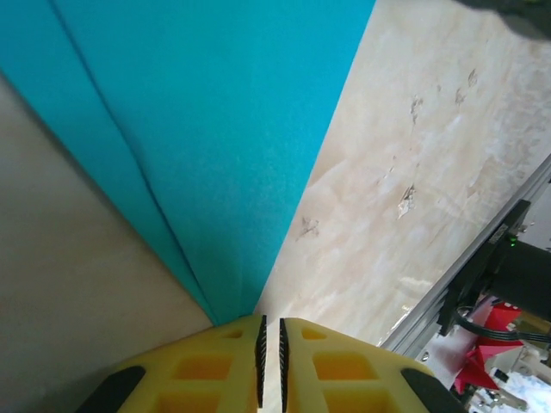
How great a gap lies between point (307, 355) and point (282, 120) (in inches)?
1.92

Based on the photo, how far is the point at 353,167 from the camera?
98 mm

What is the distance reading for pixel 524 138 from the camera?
0.858 ft

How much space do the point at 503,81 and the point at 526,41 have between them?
2.3 cm

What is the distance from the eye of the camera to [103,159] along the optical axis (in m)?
0.049

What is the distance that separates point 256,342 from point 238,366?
0.035ft

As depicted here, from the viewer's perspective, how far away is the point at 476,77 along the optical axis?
0.139 m

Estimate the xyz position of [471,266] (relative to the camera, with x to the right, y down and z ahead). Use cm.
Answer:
(17.9, 5.1, 29.8)

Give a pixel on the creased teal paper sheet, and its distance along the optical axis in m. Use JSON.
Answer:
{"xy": [215, 129], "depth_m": 0.061}

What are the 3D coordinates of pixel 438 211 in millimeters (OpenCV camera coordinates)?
(88, 1, 175)

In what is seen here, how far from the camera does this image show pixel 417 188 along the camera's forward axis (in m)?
0.140

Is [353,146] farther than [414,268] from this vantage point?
No

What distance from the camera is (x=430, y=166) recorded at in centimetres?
14.1

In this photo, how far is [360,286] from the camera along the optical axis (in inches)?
5.48

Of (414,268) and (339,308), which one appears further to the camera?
(414,268)

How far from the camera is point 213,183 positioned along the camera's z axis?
6.5 centimetres

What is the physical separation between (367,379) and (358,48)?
0.071 metres

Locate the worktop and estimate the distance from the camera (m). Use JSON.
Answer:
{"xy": [413, 172], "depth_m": 0.131}
